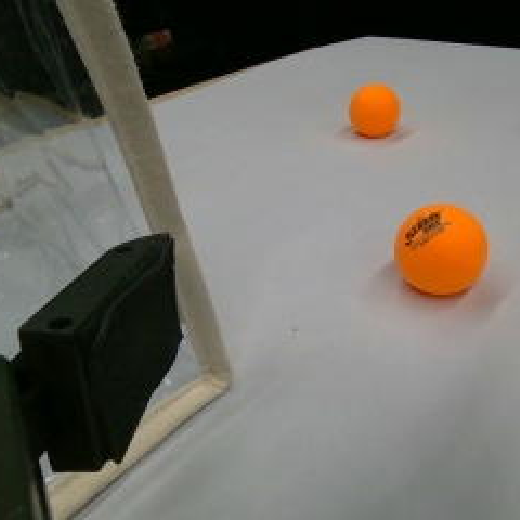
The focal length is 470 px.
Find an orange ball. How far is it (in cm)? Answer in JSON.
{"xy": [373, 109], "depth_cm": 35.5}
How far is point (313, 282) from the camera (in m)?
0.228
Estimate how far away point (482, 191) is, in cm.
29.1
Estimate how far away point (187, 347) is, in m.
0.194
